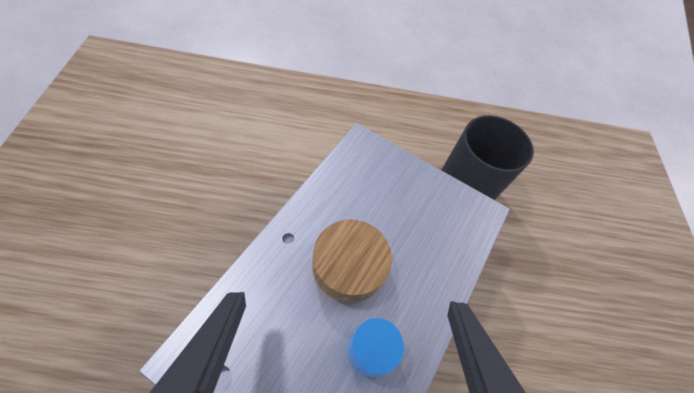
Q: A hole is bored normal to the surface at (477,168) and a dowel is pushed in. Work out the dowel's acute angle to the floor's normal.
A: 90 deg
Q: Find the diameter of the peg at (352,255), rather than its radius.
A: 0.04 m
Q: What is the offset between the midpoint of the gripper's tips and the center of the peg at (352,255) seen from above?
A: 0.03 m
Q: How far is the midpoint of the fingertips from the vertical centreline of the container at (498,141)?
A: 0.16 m
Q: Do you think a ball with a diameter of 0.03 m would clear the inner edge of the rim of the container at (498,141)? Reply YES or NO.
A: YES
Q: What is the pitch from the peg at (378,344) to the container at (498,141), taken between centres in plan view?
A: 0.16 m
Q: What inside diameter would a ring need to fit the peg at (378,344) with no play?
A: 0.02 m
